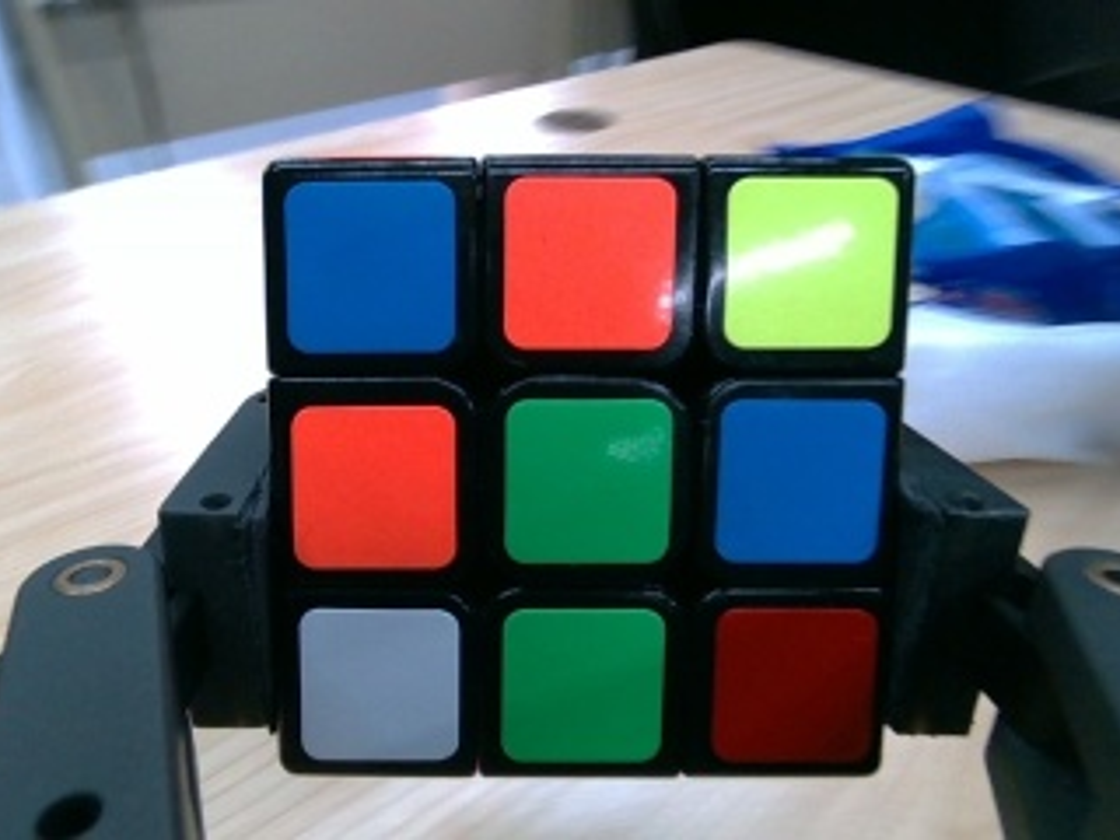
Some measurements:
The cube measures 0.016 m across.
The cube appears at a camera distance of 0.076 m.
